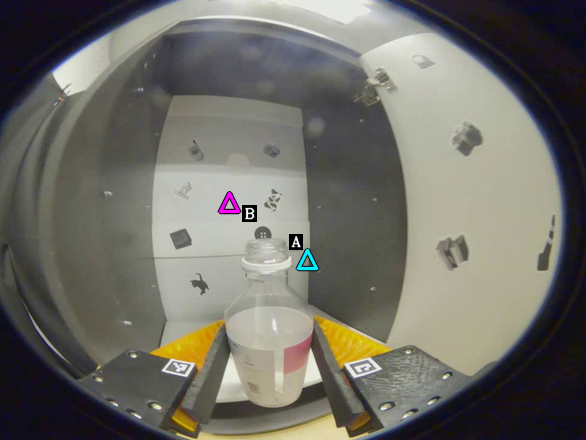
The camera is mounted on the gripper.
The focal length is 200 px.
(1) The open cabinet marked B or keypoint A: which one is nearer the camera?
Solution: the open cabinet marked B
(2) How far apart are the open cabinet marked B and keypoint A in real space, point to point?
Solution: roughly 24.6 centimetres
